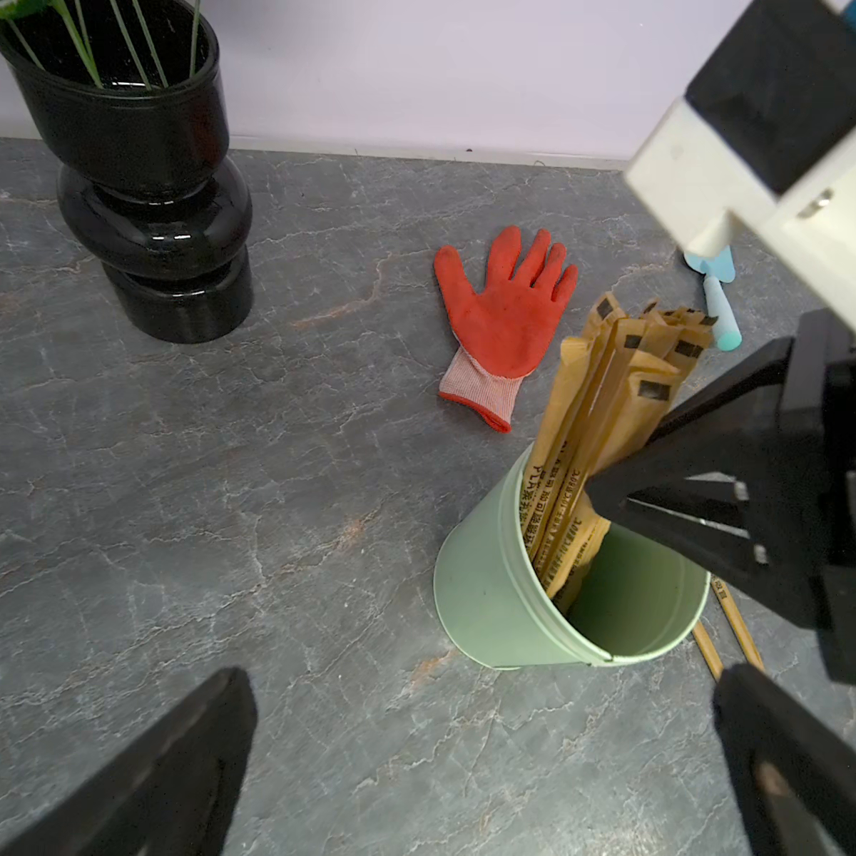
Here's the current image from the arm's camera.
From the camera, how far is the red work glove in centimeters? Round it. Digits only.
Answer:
45
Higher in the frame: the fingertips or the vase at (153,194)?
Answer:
the vase at (153,194)
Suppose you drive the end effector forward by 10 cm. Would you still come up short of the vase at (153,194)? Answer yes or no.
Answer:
yes
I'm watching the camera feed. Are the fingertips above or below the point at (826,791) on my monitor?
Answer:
above
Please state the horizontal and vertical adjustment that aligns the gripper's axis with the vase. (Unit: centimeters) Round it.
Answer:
left 17 / up 7
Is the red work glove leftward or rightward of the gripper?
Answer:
right
